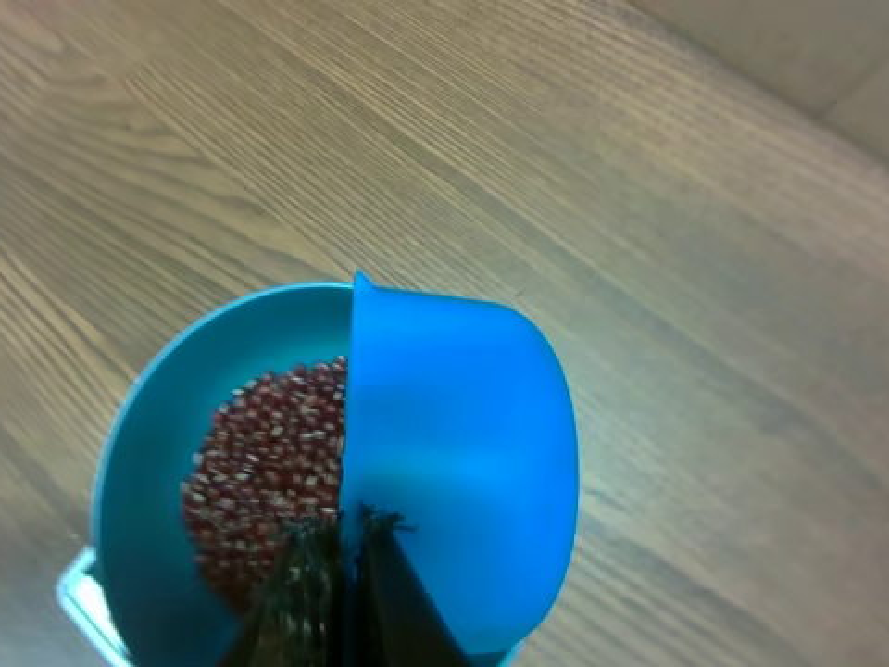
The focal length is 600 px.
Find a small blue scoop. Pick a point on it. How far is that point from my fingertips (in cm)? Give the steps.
Where the fingertips would meet: at (356, 551), depth ≈ 9.5 cm
Small blue scoop: at (460, 460), depth ≈ 10.0 cm
Forward = object depth - fingertip depth = 10.0 - 9.5 = 0.5 cm
Right of the fingertips ≈ 1.7 cm
Down from the fingertips ≈ -1.3 cm
Straight-line distance = √(forward² + right² + down²) = √(0.5² + 1.7² + (-1.3)²) = 2.2 cm
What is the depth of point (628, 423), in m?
0.32
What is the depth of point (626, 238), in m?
0.34
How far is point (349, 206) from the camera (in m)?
0.36
